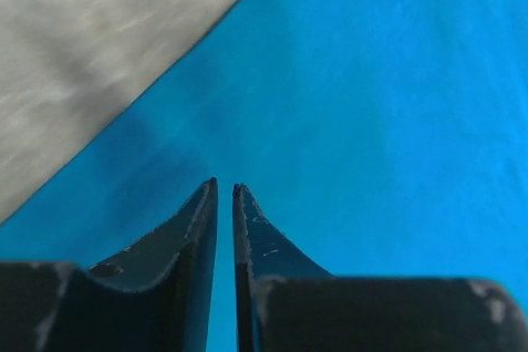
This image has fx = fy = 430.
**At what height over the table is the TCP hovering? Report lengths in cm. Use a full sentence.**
To bring its tips level with the table, the hand must descend 3.5 cm.

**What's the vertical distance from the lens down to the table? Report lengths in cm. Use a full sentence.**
The camera is 15.3 cm above the table.

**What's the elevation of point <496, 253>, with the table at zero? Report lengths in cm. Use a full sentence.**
Relative to the table, the height of point <496, 253> is 0.0 cm.

